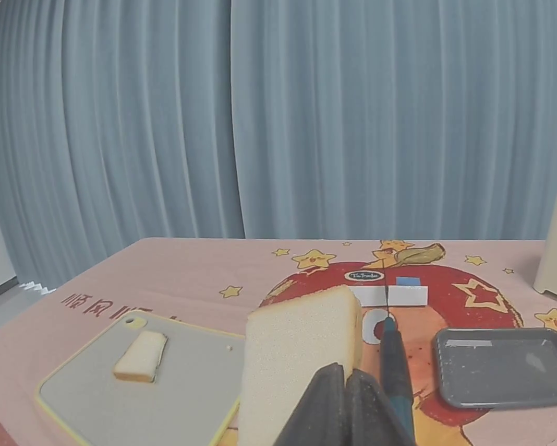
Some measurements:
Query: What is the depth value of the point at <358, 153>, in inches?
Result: 39.1 inches, roughly.
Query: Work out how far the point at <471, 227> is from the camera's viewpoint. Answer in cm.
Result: I'd estimate 92.0 centimetres.
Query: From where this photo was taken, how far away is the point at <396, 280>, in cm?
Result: Depth: 40.0 centimetres.
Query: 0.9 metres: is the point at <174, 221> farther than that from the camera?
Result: yep
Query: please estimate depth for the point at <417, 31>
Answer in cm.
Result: Close to 78.4 centimetres.
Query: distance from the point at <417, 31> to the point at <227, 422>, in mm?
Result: approx 1172 millimetres
